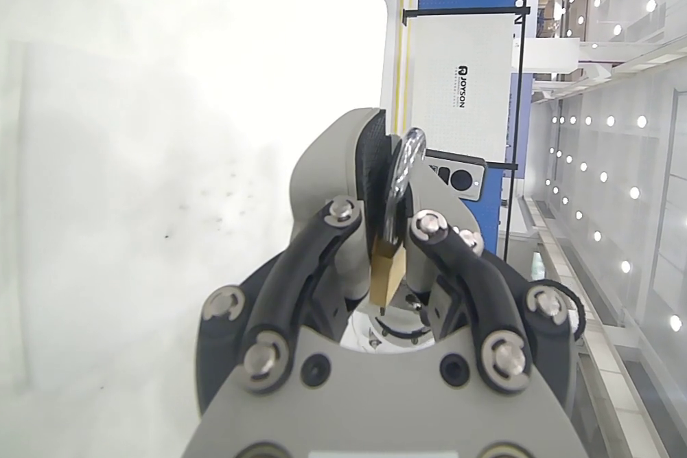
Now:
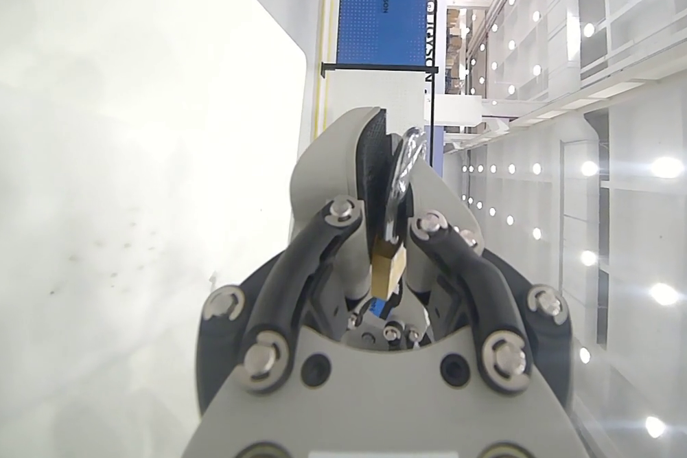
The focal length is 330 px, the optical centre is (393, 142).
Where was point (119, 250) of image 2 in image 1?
[221, 199]
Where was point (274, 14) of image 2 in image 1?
out of view
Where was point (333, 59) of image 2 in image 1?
[414, 5]
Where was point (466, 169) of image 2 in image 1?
[556, 120]
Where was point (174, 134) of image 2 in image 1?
[262, 91]
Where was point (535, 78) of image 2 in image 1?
[648, 15]
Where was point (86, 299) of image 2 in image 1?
[195, 241]
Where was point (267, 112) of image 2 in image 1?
[349, 65]
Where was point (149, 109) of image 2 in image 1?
[238, 68]
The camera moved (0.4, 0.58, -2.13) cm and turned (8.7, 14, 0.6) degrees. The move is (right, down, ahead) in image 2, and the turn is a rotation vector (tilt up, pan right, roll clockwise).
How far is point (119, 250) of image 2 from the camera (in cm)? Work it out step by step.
Match in image 1: (221, 199)
Lens distortion: too large to triangulate
Estimated depth ≈ 26.0 cm
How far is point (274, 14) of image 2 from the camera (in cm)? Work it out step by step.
Match in image 1: out of view, so can't triangulate
Estimated depth ≈ 206.5 cm
